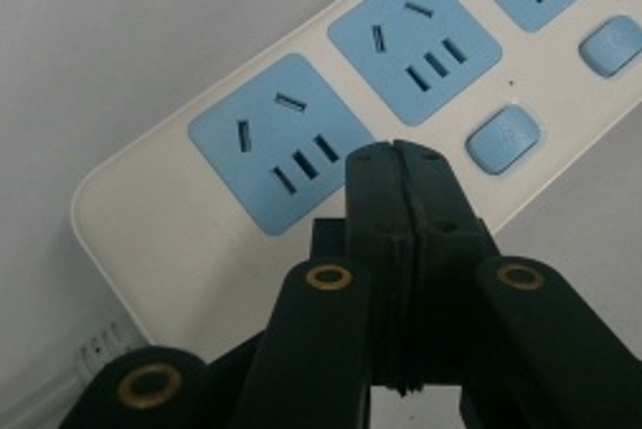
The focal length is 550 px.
[request] What's the minimum gripper opening that fits around the little blue button at pixel 503,140 in mm? Tell me briefly.
[reply] Maybe 12 mm.
